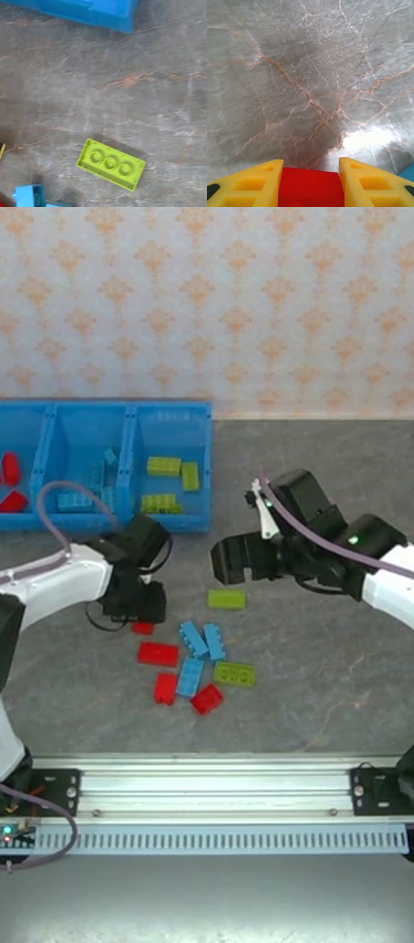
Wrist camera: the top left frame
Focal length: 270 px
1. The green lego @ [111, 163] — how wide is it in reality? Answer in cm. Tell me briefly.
A gripper closing on the green lego @ [111, 163] needs an opening of about 3.2 centimetres.
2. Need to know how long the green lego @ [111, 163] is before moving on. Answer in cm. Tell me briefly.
The maximum extent of the green lego @ [111, 163] is roughly 6.5 centimetres.
